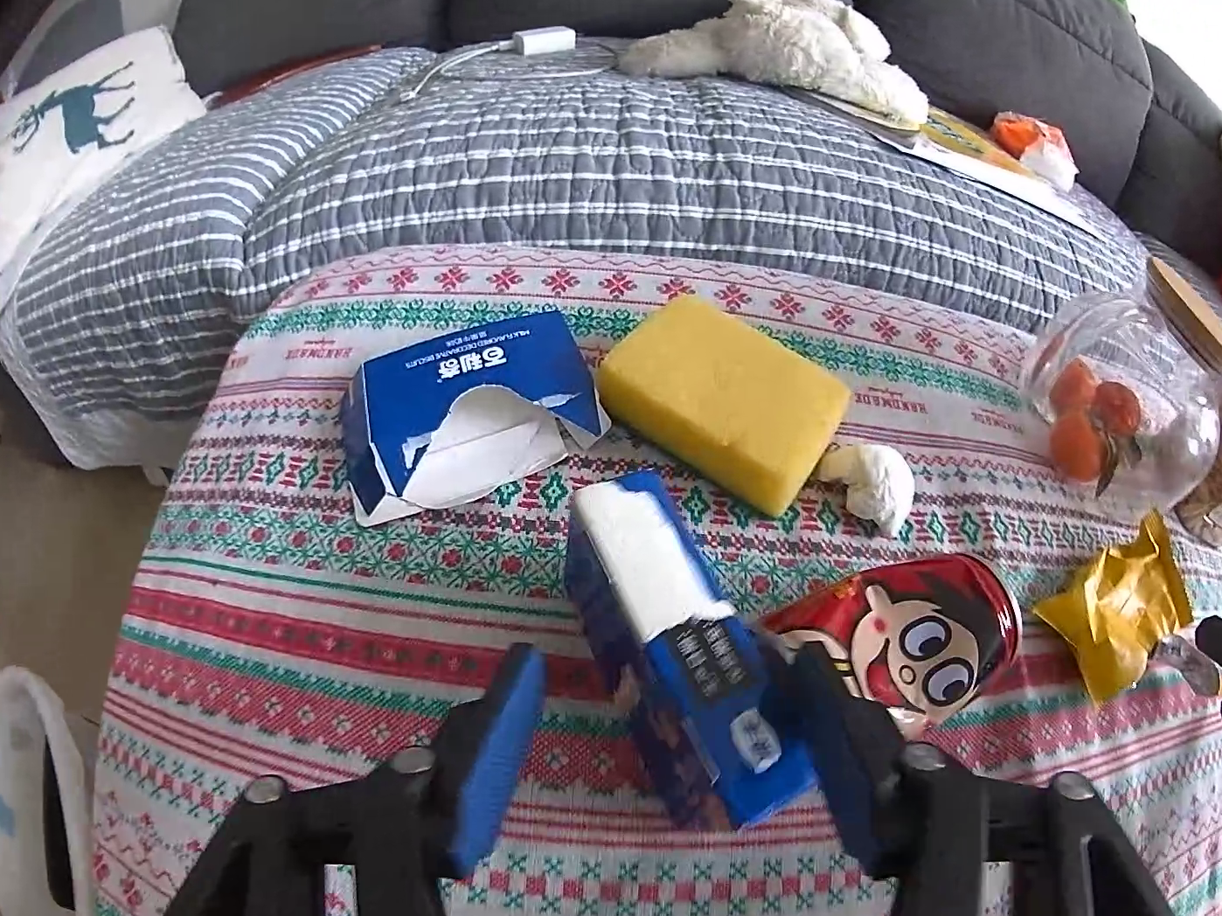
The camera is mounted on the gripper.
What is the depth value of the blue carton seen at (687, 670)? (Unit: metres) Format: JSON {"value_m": 0.113}
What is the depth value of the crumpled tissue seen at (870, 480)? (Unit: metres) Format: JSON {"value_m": 0.198}
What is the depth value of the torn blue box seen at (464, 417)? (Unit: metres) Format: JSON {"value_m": 0.189}
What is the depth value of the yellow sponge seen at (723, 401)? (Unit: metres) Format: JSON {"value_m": 0.191}
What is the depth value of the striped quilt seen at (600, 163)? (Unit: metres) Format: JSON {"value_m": 0.262}
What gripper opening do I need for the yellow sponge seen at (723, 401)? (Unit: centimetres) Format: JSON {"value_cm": 8.6}
